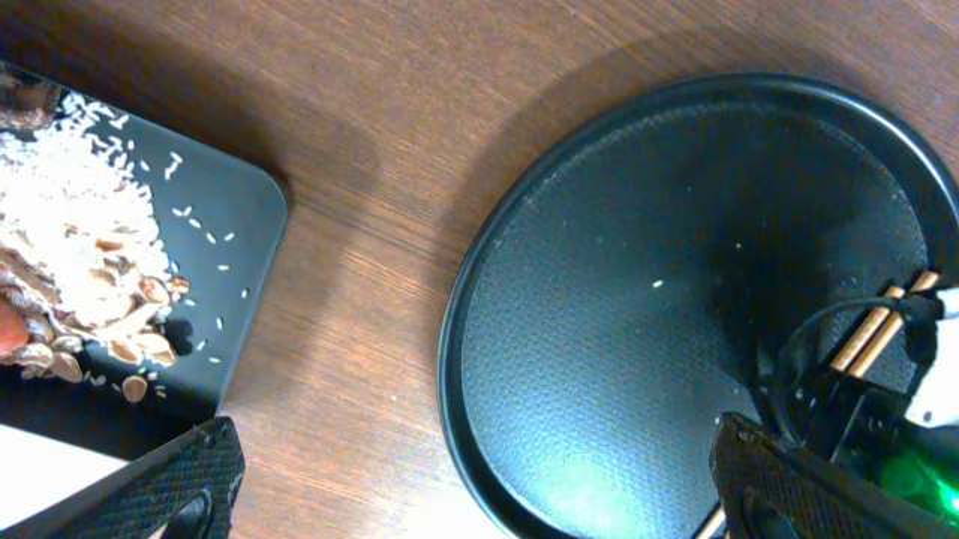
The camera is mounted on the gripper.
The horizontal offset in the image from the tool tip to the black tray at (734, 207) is 0.16 m right.
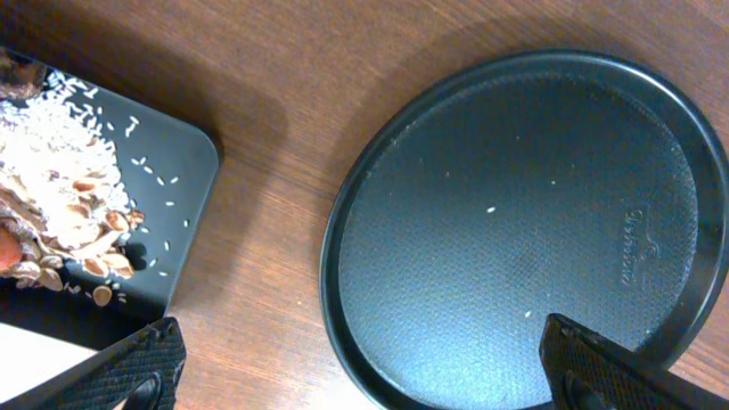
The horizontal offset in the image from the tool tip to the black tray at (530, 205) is 0.14 m right.
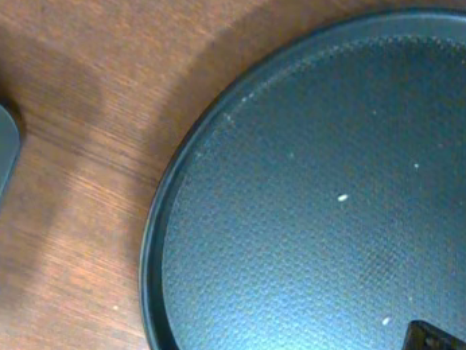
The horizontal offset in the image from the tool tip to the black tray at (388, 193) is 0.14 m right.
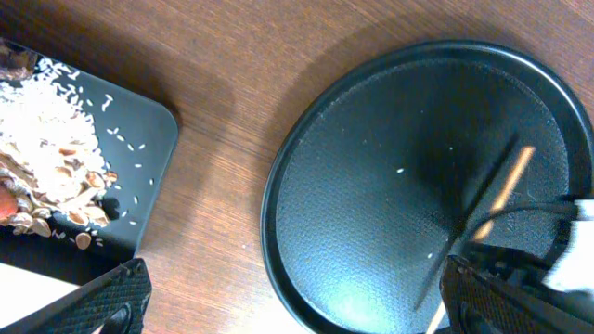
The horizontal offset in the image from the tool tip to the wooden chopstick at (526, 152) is 0.25 m right.
